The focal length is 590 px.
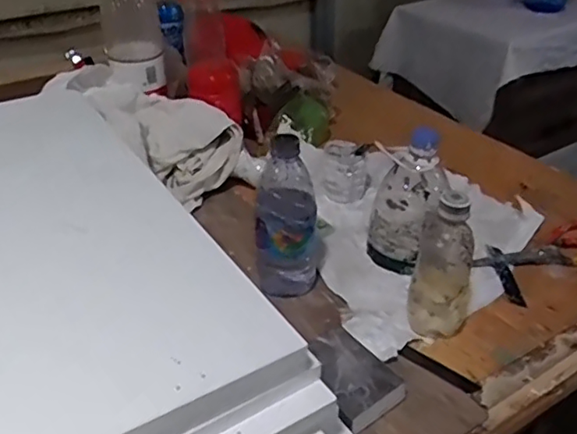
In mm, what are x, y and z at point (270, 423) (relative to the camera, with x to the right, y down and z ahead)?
(-12, 140, 403)

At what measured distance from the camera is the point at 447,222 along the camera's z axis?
57.1 centimetres

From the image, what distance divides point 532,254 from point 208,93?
0.537m

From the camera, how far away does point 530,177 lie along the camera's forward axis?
0.866m

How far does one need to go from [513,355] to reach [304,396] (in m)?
0.304

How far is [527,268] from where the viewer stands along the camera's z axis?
2.358 ft

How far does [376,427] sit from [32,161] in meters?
0.424

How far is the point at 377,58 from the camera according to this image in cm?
183.1

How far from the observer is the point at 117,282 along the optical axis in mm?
479

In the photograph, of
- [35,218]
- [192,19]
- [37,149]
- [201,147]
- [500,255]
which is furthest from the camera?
[192,19]

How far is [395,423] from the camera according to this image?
54.7cm

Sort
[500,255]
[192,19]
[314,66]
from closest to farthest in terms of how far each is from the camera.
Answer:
1. [500,255]
2. [192,19]
3. [314,66]

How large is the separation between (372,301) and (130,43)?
537 millimetres

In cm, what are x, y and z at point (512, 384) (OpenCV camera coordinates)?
(22.2, 16.5, 58.8)

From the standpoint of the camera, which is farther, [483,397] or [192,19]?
[192,19]

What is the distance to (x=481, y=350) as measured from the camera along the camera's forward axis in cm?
62.0

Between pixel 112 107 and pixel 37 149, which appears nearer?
pixel 37 149

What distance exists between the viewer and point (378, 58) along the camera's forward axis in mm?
1825

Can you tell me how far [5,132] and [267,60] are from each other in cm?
52.4

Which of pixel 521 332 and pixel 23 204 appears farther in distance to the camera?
pixel 521 332

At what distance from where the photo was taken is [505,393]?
0.583 metres

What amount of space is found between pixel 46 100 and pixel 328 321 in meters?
0.446

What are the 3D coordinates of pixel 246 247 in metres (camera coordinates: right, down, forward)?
(-0.054, 0.039, 0.770)
